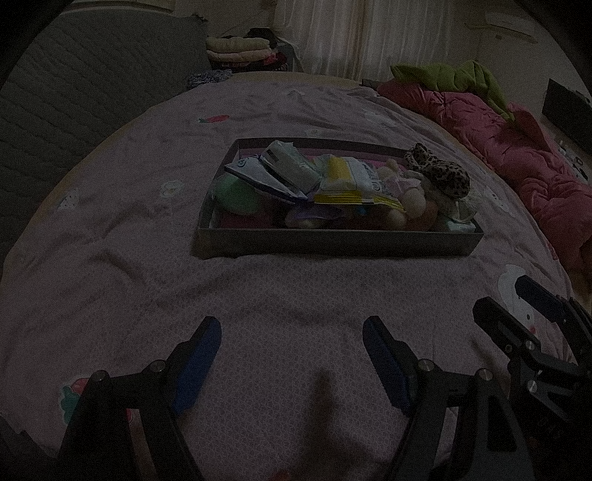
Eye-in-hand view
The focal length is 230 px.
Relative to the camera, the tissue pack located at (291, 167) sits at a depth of 18.6 centimeters.
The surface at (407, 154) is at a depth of 22.7 centimeters.
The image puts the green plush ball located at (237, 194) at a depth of 20.3 centimeters.
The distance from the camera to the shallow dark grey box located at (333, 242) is 18.6 centimeters.
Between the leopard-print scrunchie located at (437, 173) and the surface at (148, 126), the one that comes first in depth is the leopard-print scrunchie located at (437, 173).
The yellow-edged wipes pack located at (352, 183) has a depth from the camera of 17.1 centimeters.
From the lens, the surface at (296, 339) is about 15.6 centimeters away.
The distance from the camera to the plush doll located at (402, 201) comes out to 18.2 centimeters.
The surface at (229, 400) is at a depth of 12.2 centimeters.
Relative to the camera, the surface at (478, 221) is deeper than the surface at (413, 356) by 19.4 centimeters.
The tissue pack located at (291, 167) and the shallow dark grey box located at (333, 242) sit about 7.5 centimeters from each other.
